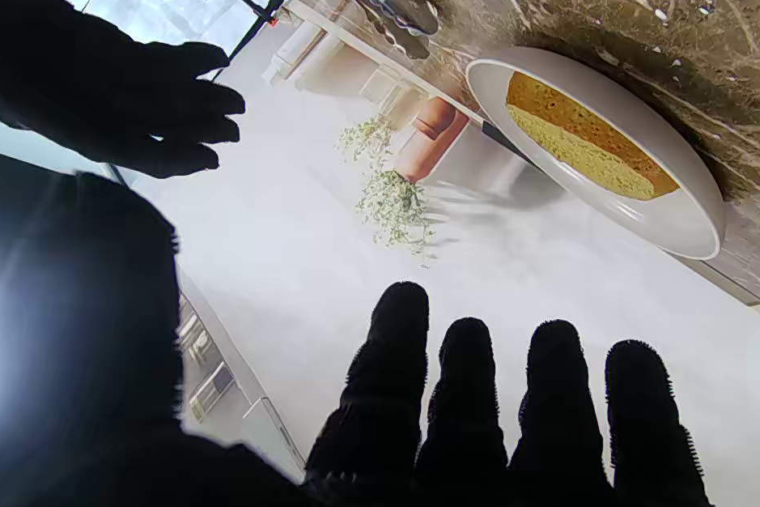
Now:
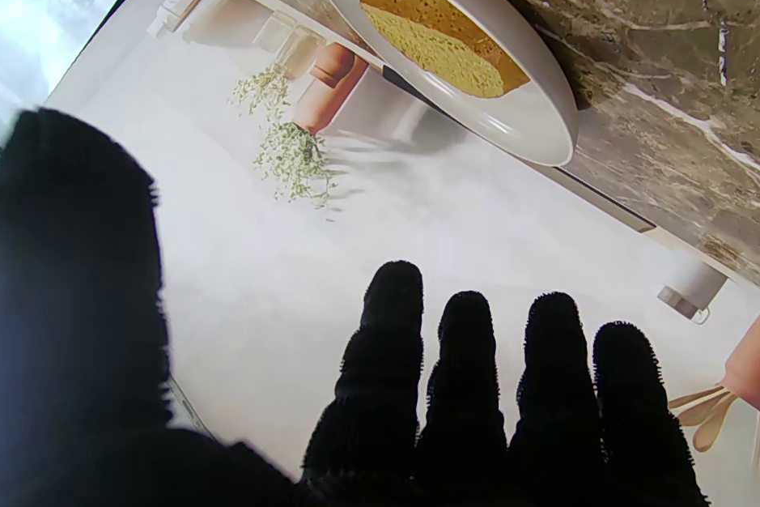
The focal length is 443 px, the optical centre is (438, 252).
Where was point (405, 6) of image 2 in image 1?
[557, 113]
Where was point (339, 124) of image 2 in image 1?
[438, 175]
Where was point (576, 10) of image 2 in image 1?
[752, 149]
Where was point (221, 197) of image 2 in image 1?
[323, 236]
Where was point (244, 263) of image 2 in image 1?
[341, 301]
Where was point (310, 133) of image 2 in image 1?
[410, 181]
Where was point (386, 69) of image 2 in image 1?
[489, 127]
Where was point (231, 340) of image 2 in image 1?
[326, 374]
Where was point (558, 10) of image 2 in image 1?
[729, 143]
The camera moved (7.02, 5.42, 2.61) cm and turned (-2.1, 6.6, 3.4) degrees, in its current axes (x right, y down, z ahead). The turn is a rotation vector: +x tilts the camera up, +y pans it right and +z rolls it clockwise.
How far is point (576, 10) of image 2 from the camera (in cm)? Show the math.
Same point in image 1: (752, 149)
Lens distortion: small
Without the rotation = (752, 149) rotated by (2.1, -6.6, -3.4) degrees = (677, 124)
Parallax in y = 124 − 10 = 114 px
Pixels from centre = 124 − 252 = -128 px
Depth = (focal length × move down − pixels from centre × move ahead) / parallax = (443 × 5.42 − (-128) × 2.61) / 114 = (2401.06 − (-334.08)) / 114 = 2735.14 / 114 = 24.0 cm
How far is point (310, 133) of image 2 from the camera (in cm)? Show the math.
Same point in image 1: (410, 181)
Lens distortion: small
Without the rotation = (410, 181) rotated by (2.1, -6.6, -3.4) degrees = (353, 166)
Parallax in x = 353 − 310 = 43 px
Pixels from centre = 353 − 438 = -85 px
Depth = (focal length × move right − pixels from centre × move ahead) / parallax = (443 × 7.02 − (-85) × 2.61) / 43 = (3109.86 − (-221.85)) / 43 = 3331.71 / 43 = 77.5 cm
